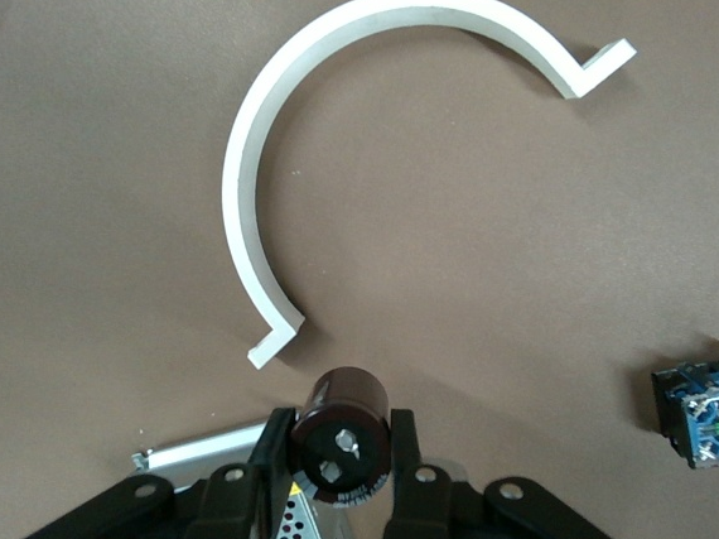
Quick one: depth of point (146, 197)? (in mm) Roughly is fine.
229
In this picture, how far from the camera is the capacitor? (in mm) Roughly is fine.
145
